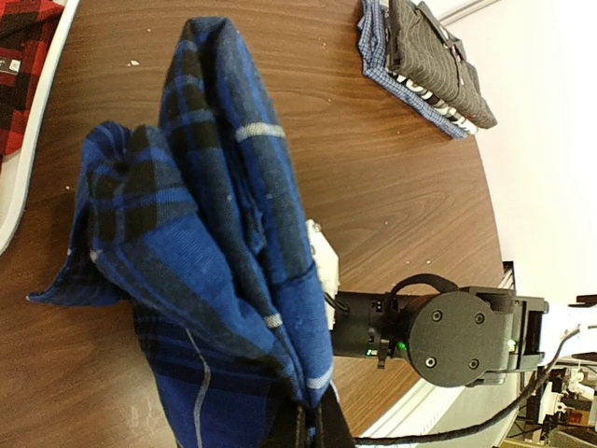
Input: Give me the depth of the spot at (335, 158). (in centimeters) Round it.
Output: I'd say 40 cm.
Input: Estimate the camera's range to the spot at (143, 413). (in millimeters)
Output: Its depth is about 232 mm.
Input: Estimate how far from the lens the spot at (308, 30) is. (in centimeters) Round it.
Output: Somewhere near 40 cm.
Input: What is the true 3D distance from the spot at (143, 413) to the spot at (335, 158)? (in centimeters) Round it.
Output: About 37 cm, straight-line.
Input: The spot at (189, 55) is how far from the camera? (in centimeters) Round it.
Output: 7 cm or so.
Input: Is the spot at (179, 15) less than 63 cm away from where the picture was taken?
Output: Yes.
